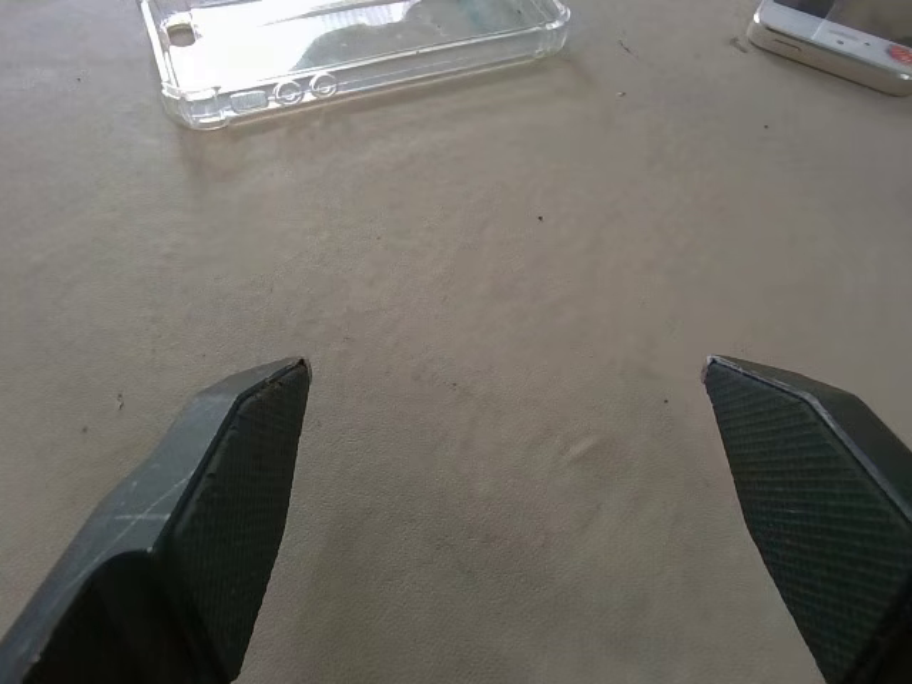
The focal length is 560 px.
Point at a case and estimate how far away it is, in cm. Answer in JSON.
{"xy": [385, 50], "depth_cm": 18.9}
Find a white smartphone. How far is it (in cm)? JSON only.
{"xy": [852, 39], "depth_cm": 20.3}
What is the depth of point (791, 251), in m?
0.151
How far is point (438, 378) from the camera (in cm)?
12.5
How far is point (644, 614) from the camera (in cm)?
10.1
